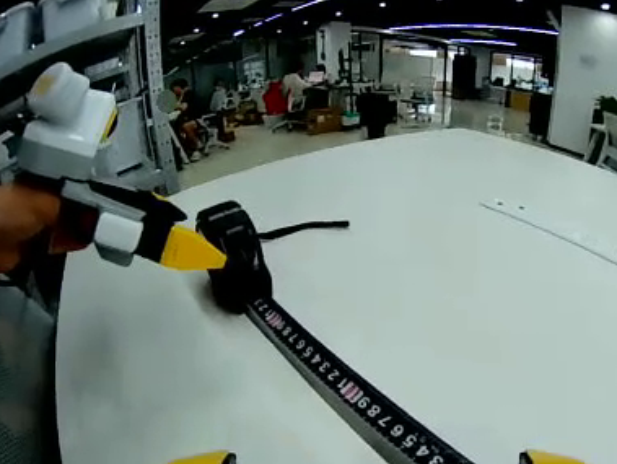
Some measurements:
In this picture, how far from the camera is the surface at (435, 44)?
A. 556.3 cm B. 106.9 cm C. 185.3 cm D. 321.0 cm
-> A. 556.3 cm
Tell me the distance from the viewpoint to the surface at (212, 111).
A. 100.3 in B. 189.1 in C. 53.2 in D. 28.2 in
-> B. 189.1 in
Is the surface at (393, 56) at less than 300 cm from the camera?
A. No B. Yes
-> A. No
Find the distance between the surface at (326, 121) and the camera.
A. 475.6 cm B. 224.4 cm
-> A. 475.6 cm
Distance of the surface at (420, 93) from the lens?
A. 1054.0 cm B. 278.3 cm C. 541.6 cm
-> C. 541.6 cm
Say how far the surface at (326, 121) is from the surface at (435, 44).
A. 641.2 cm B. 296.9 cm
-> B. 296.9 cm
